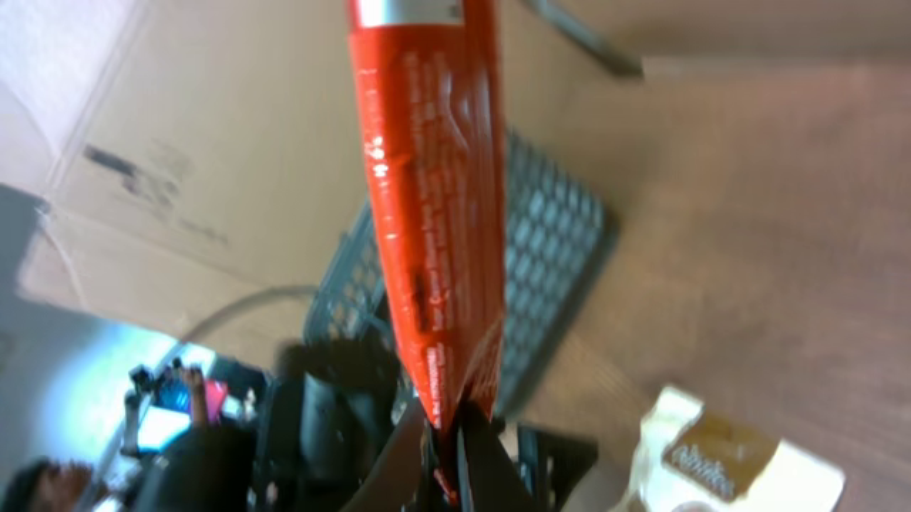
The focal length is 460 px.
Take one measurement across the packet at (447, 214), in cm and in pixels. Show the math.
Physical span ≈ 2.3 cm
Edge pixels: (374, 220), (503, 211)
Span in pixels = √((503 − 374)² + (220 − 211)²) = 129 px
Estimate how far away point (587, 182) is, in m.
0.721
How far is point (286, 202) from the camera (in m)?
0.845
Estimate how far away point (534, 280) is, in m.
0.553
